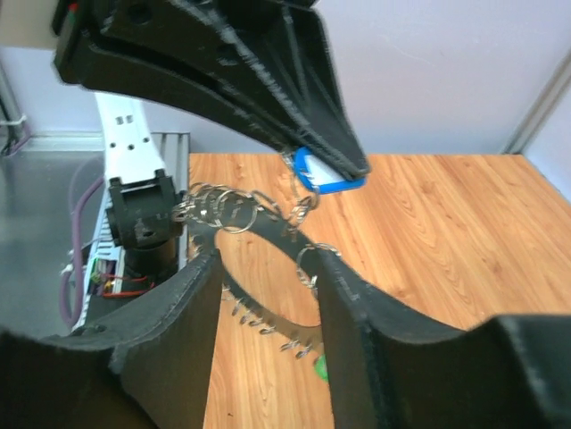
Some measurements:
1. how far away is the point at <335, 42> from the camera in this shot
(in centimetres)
It's 65.0 cm away.
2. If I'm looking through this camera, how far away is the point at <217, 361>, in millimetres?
Roughly 433 mm from the viewpoint.
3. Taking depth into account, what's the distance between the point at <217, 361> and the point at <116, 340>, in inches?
My estimate is 15.8 in.
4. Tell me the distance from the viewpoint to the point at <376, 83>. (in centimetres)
The depth is 71.7 cm.
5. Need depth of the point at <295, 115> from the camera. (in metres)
Maybe 0.154 m.
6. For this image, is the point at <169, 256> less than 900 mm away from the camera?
Yes.
